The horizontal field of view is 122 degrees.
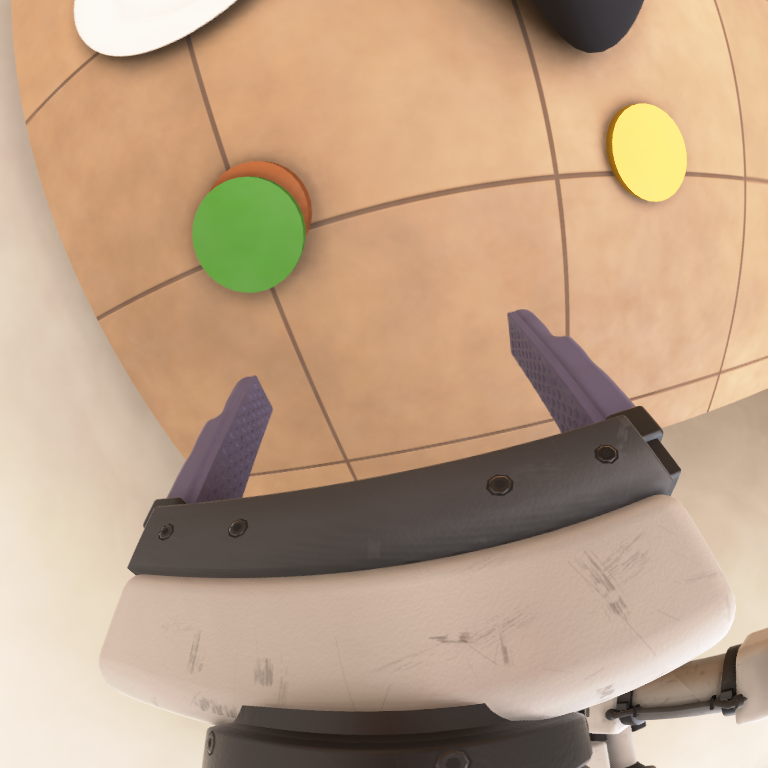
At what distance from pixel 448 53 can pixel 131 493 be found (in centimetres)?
75.6

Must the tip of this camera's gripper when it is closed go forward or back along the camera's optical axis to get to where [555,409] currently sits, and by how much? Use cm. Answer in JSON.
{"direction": "back", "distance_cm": 4.6}

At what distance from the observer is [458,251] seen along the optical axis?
281 mm

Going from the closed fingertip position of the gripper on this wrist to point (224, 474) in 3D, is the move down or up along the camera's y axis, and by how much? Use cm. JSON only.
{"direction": "down", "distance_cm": 3.9}

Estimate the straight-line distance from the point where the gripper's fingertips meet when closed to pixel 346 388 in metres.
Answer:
0.210

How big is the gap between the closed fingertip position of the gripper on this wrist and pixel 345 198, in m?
0.176

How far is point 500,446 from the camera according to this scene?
1.325 feet

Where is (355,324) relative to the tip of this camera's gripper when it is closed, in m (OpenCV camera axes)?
(-0.025, -0.045, 0.168)

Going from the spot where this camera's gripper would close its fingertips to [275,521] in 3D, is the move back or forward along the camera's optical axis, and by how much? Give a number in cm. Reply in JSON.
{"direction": "back", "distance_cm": 8.9}

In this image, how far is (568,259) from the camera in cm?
27.9

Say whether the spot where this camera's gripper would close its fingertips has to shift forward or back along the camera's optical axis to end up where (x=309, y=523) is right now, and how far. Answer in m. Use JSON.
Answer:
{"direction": "back", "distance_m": 0.091}

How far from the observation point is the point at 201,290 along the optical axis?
0.980 feet

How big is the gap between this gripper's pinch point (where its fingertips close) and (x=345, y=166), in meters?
0.185

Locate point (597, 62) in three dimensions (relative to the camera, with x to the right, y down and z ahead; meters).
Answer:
(0.177, -0.267, 0.175)

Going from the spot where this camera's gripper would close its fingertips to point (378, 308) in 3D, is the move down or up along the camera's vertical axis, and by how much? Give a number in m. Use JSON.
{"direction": "up", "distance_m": 0.057}

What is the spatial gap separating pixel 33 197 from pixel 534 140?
73.6 cm

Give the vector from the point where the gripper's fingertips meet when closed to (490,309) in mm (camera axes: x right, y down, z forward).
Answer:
(96, -58, 157)

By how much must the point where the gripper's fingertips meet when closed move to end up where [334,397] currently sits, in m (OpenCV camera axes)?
(-0.050, 0.023, 0.213)

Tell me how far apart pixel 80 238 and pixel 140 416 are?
1.412 feet

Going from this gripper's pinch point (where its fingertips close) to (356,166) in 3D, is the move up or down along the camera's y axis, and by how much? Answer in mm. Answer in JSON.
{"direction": "up", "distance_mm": 159}
